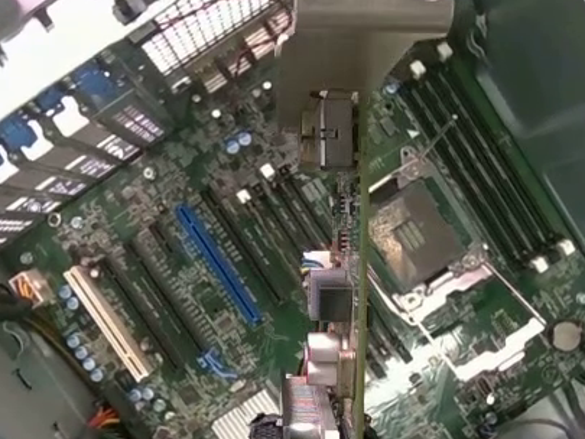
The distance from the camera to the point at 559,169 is 0.349 meters.
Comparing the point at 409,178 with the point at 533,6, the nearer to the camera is the point at 533,6.
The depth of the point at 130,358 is 0.360 meters.
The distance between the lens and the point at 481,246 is 0.375 meters.
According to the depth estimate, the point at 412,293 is 0.372 meters from the camera.
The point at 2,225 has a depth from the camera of 0.334 meters.
